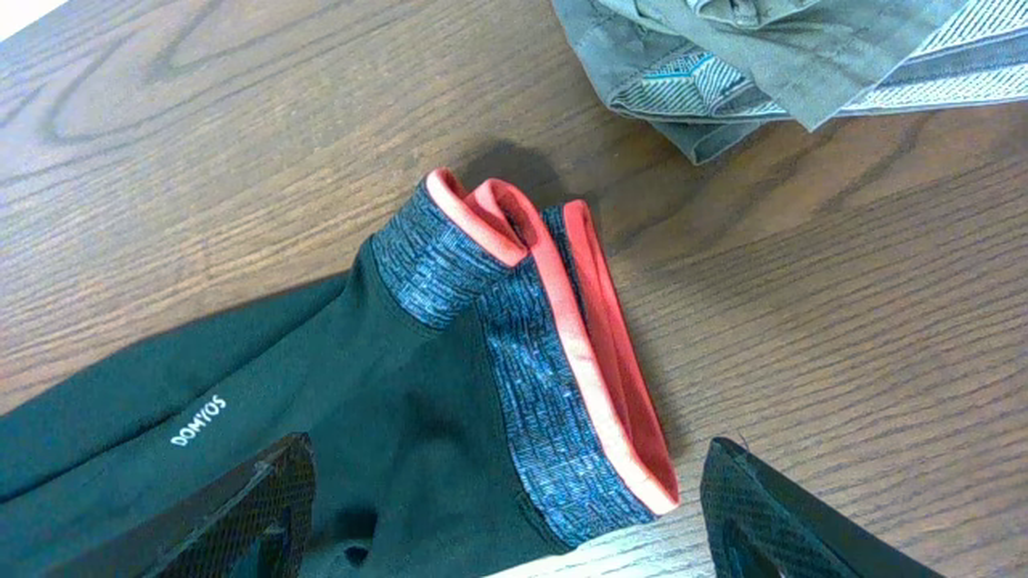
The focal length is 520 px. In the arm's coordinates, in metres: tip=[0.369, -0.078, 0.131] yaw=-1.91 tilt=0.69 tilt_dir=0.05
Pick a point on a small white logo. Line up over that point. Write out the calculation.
Small white logo: pixel (212, 408)
Where the gripper would land: (589, 437)
Gap right in the image ≈ -0.184 m
Gap up in the image ≈ 0.006 m
Image right, in the arm's axes = (cos(yaw), sin(yaw)) = (cos(-1.91), sin(-1.91)) = (-0.333, -0.943)
Image up, in the arm's axes = (-sin(yaw), cos(yaw)) = (0.943, -0.333)
Move = gap right * image right + gap up * image up = -0.184 * (-0.333, -0.943) + 0.006 * (0.943, -0.333) = (0.067, 0.172) m
Target = tip + move = (0.369, -0.078) + (0.067, 0.172) = (0.436, 0.094) m
Distance to move = sqrt(0.067^2 + 0.172^2) = 0.185 m
Lined up already (within 0.02 m)? 0.185 >= 0.02, so no
